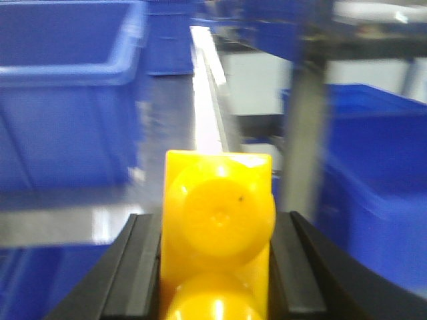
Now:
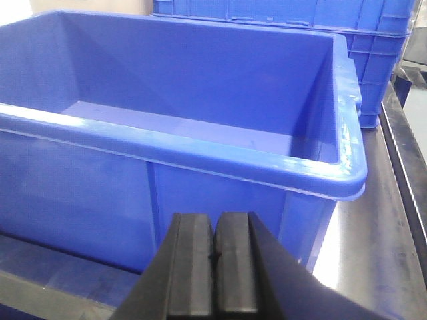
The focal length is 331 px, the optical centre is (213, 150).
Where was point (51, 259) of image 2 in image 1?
out of view
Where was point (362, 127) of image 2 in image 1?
[183, 72]
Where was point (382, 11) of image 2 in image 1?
out of view
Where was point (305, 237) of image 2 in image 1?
[110, 118]
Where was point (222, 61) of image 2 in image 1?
[53, 31]
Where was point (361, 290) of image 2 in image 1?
hidden
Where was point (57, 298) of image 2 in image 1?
out of view
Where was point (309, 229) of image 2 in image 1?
[110, 111]
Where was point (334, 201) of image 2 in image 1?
[117, 89]
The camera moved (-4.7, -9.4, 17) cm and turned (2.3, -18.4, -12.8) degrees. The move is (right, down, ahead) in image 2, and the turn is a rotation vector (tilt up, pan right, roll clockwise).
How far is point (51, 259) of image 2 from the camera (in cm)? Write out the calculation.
Match in image 1: out of view, so can't triangulate
Depth by eye ≈ 32.6 cm
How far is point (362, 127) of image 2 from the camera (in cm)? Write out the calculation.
Match in image 1: (183, 72)
Lens distortion: small
Without the rotation = (183, 72) rotated by (-2.3, 18.4, 12.8) degrees = (307, 91)
Parallax in x = 307 - 362 = -55 px
Pixels from centre = 307 - 213 = 94 px
Depth = (focal length * move right - pixels from centre * move ahead) / parallax = (331 * (-4.7) - 94 * 17) / (-55) = (-1555.7 - 1598) / (-55) = -3153.7 / (-55) = 57.3 cm
